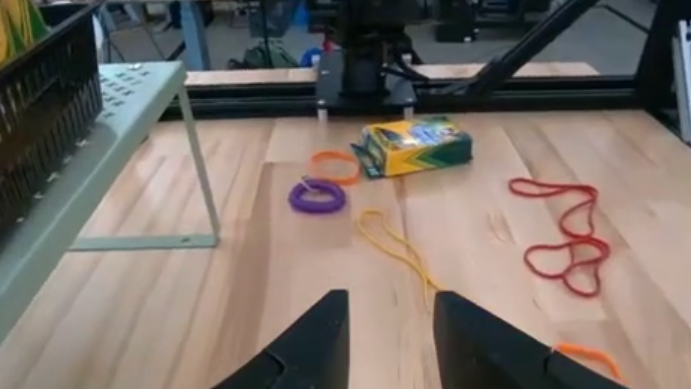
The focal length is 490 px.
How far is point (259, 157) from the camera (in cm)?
53.5
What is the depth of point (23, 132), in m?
0.177
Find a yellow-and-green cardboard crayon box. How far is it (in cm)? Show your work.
Pixel: (421, 144)
Edge pixels: (356, 154), (470, 138)
Span in pixels = √((470 − 356)² + (154 − 138)²) = 115 px
Physical span ≈ 12.1 cm
Distance = focal length × physical span ÷ span in pixels = 490 × 12.1 ÷ 115 = 51.6 cm
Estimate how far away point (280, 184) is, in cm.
48.8
